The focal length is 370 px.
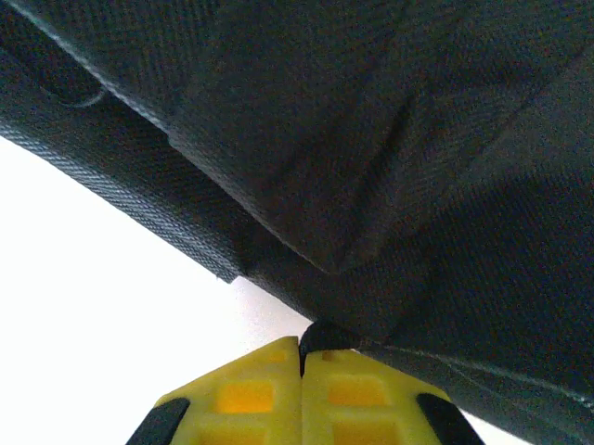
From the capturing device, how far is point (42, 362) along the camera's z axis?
0.435 ft

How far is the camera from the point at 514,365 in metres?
0.074

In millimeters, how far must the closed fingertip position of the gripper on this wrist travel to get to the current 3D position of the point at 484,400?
58

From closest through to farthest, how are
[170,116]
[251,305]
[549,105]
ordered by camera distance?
[170,116] → [549,105] → [251,305]

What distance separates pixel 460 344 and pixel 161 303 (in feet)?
0.303

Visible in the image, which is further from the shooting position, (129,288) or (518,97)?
(129,288)

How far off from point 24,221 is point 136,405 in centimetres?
7.7

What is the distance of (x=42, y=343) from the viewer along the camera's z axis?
0.426 feet

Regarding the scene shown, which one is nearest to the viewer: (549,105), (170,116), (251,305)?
(170,116)

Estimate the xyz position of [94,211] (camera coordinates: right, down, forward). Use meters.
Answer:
(-0.064, -0.003, 0.114)

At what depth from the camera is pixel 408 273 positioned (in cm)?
8.9

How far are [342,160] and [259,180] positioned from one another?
0.060ft

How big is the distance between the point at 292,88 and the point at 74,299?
0.110 meters

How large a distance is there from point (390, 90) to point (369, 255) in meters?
0.036

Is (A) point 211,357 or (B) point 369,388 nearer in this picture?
(B) point 369,388

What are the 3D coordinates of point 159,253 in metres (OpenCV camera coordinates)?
(-0.044, 0.010, 0.117)

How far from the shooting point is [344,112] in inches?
2.67

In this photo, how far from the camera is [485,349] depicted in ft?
0.254

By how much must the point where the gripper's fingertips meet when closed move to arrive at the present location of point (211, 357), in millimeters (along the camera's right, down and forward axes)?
(-32, 12, 33)

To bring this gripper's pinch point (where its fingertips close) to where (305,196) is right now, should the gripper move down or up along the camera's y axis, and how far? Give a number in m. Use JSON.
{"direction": "up", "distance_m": 0.040}

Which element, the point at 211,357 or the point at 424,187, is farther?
the point at 211,357

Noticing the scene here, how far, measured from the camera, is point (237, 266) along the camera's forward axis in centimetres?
8.4

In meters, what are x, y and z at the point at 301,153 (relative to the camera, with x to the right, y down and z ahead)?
(0.001, -0.013, 0.068)

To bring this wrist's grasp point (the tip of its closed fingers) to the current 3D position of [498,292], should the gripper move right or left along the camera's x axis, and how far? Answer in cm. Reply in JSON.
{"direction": "right", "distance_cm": 4.4}

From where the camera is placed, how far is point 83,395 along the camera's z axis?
0.136 m

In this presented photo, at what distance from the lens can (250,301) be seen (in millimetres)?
120

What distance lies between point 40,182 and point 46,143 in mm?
57
